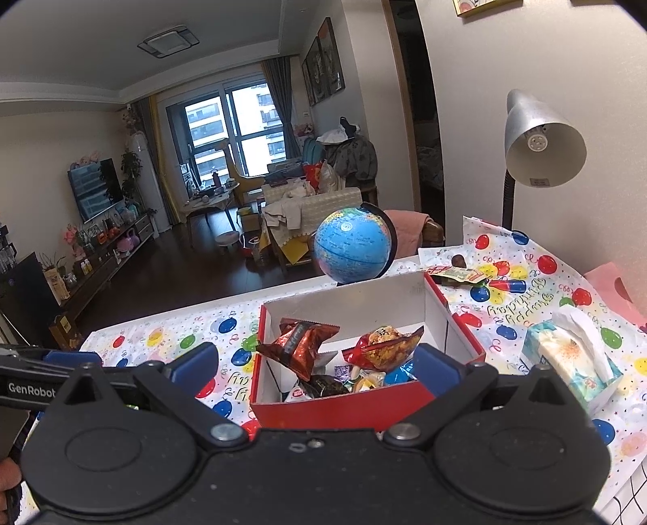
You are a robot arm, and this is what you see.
**Question:** width of the blue globe seen at (x=354, y=238)? Use centimetres. Tell me briefly.
**Answer:** Something like 13.4 centimetres.

**Question:** What's the camera depth reading for the lamp seen at (x=544, y=148)? Use centimetres. Tell me briefly.
**Answer:** 33.3 centimetres or so.

**Question:** Depth to the tissue pack seen at (x=549, y=343), please. Use centimetres. Tell me briefly.
**Answer:** Looks like 31.9 centimetres.

